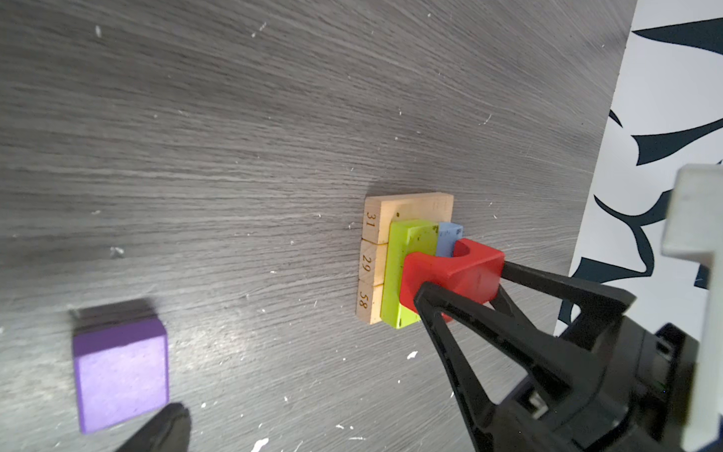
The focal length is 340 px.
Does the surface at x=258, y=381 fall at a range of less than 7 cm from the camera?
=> Nope
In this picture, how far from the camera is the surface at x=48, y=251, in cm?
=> 10.5
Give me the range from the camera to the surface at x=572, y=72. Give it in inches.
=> 15.0
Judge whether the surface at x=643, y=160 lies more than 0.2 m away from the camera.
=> Yep
